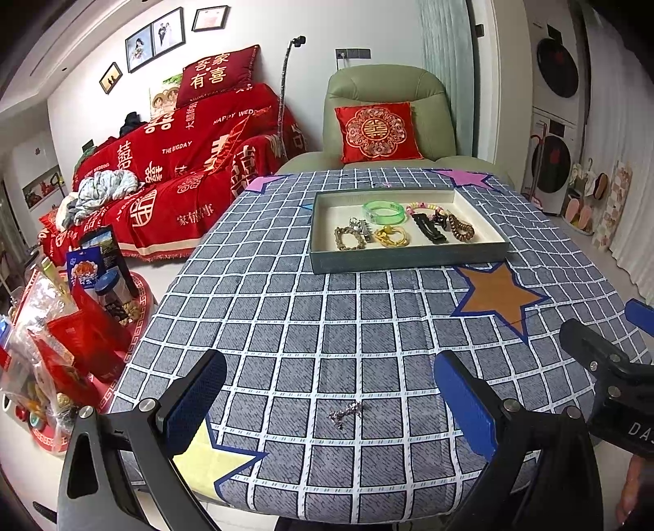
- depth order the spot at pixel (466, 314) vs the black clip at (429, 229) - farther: black clip at (429, 229)
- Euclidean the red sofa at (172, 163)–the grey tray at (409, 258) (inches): 77.4
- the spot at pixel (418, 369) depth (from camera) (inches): 8.5
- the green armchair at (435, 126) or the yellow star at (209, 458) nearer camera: yellow star
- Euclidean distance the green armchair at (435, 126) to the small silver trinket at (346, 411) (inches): 58.6
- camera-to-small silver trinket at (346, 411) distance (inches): 7.6
